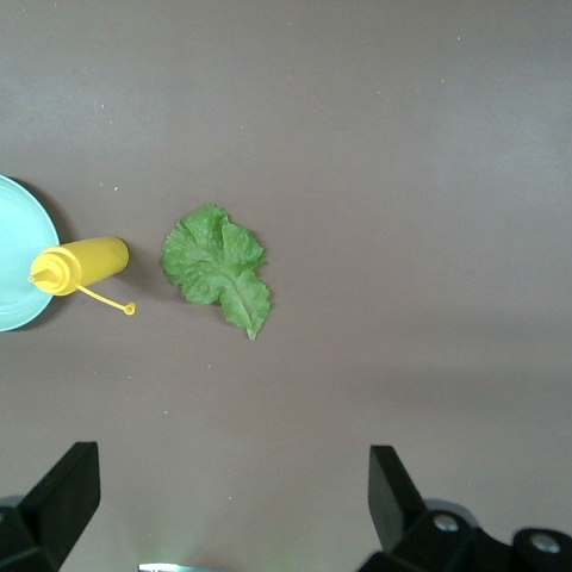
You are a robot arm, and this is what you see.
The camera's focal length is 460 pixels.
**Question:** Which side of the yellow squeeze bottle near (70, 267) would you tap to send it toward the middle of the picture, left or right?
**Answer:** Left

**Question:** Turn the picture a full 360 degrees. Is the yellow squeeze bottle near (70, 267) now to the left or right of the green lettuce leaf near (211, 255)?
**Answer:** Left

